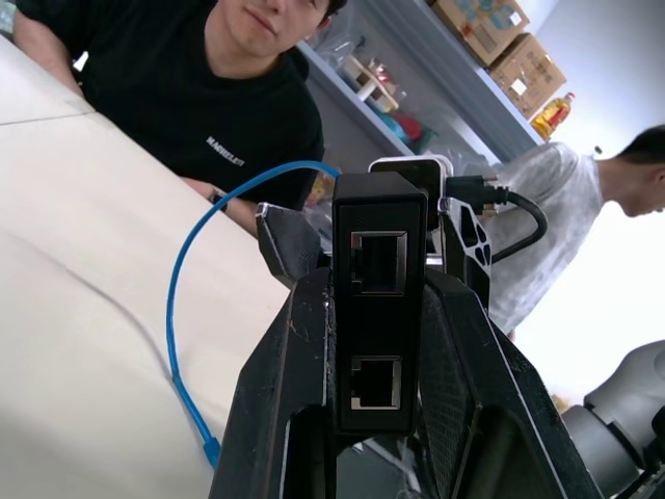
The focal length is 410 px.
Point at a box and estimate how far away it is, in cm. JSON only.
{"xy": [379, 312], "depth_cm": 9.2}
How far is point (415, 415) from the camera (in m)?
0.099
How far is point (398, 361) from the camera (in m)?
0.095
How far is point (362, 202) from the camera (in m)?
0.088
